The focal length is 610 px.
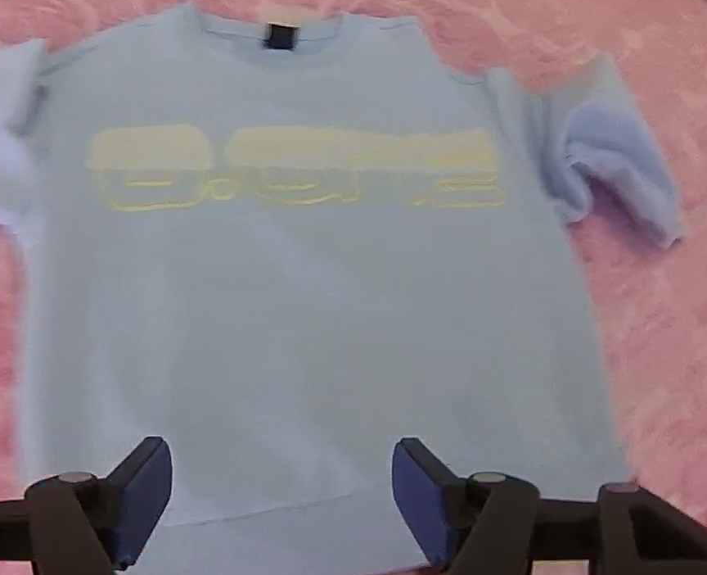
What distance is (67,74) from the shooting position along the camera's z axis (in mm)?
483

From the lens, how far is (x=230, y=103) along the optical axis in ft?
1.679

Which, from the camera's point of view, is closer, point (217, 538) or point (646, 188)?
point (217, 538)

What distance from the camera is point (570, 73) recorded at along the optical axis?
676 millimetres

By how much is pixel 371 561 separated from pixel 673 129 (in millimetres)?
638

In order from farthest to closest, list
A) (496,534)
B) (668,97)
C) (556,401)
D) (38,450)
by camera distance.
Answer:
(668,97) → (556,401) → (38,450) → (496,534)

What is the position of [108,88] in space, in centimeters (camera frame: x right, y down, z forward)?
(-20.7, -17.5, 48.6)

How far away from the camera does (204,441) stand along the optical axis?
0.370 meters

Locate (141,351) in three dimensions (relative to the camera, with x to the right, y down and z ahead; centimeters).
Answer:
(-13.8, 4.1, 38.5)

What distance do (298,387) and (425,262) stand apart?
15.2 centimetres

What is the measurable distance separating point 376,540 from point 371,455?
57mm

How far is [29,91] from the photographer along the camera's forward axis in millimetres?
461

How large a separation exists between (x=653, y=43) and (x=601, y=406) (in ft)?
1.987

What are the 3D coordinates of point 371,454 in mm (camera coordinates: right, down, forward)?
(13, 109, 397)

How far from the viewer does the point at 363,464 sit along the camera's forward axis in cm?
39.1

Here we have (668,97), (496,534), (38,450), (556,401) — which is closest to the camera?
(496,534)

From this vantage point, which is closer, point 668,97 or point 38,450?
point 38,450

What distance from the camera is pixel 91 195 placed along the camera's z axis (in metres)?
0.432

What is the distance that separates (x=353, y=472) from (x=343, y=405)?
0.047 meters

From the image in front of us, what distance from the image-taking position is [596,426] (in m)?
0.457

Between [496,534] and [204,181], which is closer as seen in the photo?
[496,534]

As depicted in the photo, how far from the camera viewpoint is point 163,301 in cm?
40.5

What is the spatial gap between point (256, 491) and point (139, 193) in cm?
23.7
